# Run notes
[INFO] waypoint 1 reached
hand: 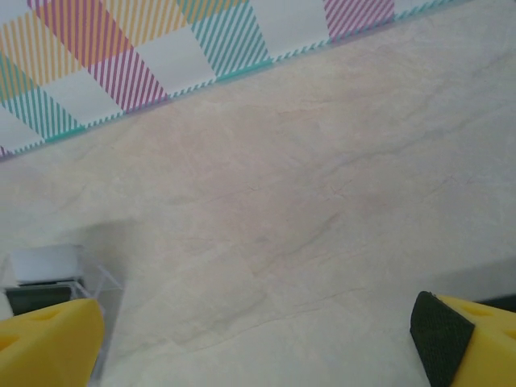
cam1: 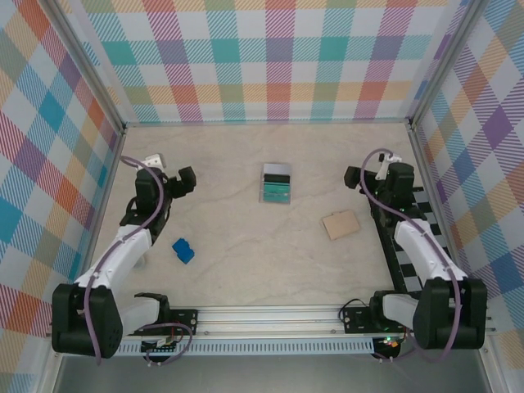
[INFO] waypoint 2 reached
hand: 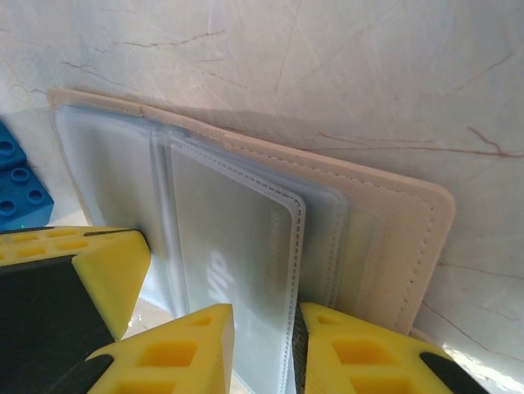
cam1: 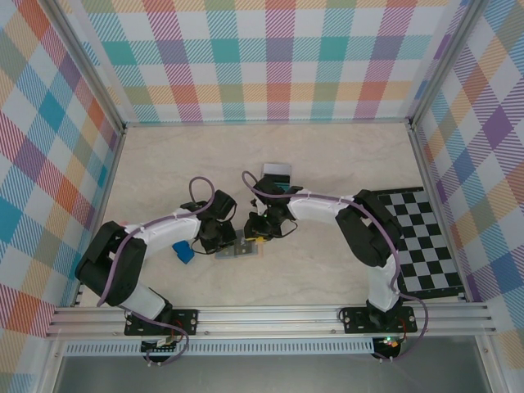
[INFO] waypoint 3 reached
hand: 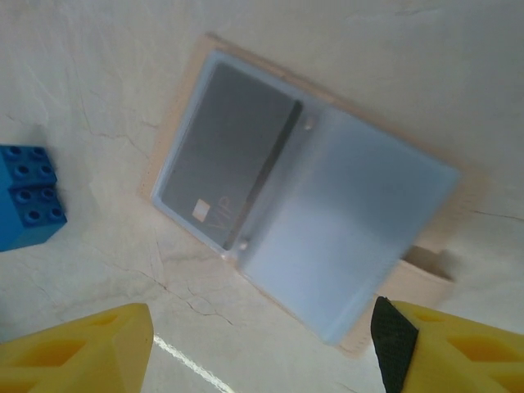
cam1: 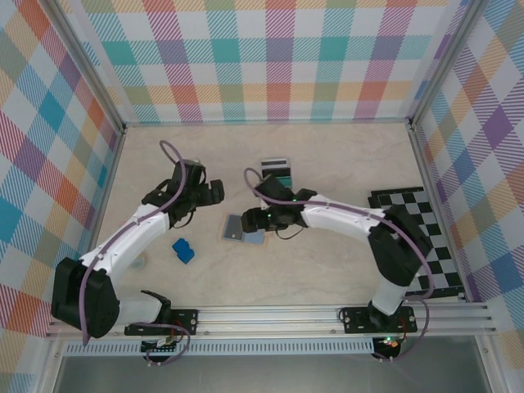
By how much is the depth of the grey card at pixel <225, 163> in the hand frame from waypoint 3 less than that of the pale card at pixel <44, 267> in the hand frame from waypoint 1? 5.1 inches.
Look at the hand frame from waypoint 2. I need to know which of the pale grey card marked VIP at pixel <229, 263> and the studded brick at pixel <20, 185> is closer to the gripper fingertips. The pale grey card marked VIP.
